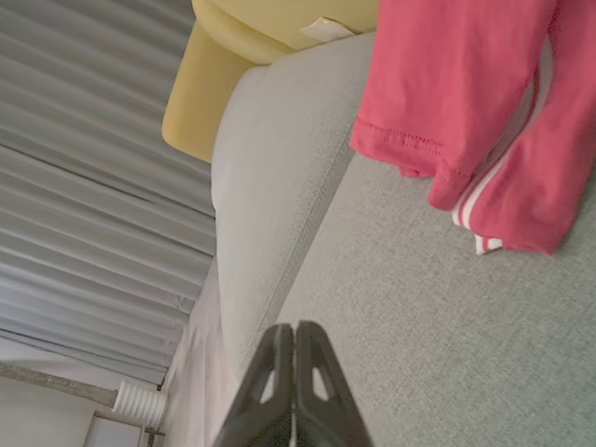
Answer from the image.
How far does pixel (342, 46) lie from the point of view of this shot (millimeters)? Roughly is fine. ~783 mm
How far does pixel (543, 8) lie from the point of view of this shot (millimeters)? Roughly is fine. ~186 mm
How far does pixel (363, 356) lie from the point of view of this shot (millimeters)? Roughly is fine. ~261 mm
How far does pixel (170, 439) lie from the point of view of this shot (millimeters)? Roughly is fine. ~2843 mm
